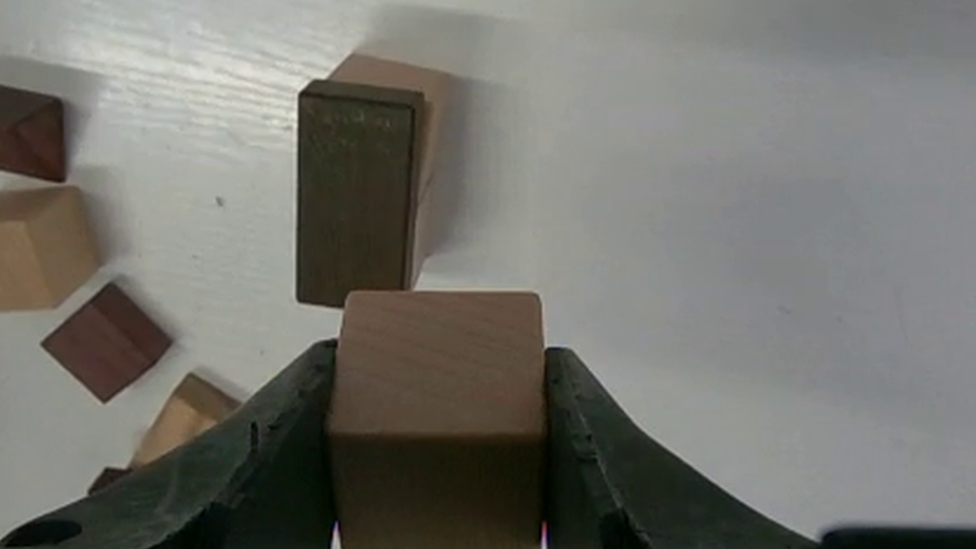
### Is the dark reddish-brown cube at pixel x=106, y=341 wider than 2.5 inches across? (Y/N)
N.

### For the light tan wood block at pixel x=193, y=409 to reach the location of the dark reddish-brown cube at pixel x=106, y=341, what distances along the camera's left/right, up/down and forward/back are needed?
Left: 1.0 inches, up: 0.9 inches, back: 0.4 inches.

